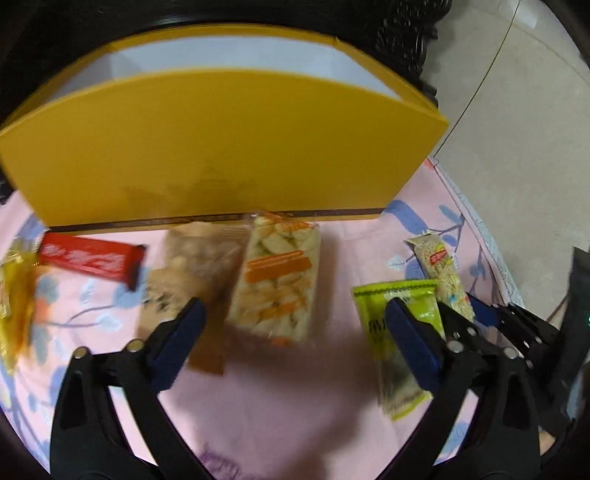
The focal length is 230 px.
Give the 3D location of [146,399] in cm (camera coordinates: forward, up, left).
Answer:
(4.1, -4.7, 4.2)

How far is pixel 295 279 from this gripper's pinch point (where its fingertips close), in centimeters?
1.0

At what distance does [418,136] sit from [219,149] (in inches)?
4.72

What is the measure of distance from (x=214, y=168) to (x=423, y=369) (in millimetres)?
137

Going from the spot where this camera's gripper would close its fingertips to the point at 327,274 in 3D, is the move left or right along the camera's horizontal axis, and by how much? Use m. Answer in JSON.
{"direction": "right", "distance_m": 0.024}

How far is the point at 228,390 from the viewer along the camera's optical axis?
0.353ft

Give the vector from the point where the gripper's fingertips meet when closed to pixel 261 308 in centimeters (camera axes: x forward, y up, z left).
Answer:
(-1.6, -0.5, 1.8)

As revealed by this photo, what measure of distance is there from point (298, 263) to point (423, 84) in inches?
12.93

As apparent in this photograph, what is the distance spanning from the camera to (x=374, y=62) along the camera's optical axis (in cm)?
16.9

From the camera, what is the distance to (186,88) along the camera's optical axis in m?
0.072

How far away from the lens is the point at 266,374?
118mm

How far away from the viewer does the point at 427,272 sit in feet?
0.577

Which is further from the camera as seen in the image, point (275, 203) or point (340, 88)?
point (275, 203)

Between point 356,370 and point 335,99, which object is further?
point 356,370

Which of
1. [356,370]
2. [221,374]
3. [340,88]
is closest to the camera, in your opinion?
[340,88]

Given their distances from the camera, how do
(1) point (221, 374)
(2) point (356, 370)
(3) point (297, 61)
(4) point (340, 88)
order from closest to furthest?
1. (4) point (340, 88)
2. (1) point (221, 374)
3. (2) point (356, 370)
4. (3) point (297, 61)

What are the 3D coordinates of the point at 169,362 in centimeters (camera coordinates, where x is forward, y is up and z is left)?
(6.7, -4.9, 4.8)

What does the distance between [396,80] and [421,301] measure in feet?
0.607

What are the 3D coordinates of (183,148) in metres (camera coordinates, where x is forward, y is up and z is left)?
(0.098, 0.043, 0.056)

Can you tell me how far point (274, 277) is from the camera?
0.125 m

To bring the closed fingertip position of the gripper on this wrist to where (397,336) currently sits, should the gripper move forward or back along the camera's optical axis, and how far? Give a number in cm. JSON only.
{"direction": "back", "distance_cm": 4.0}

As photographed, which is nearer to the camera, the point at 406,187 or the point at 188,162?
the point at 188,162

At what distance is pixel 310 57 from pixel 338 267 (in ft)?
0.896

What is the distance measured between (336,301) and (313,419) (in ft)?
0.280

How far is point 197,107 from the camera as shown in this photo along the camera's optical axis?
0.267ft

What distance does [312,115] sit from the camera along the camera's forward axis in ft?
0.323

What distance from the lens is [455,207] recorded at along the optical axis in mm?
266
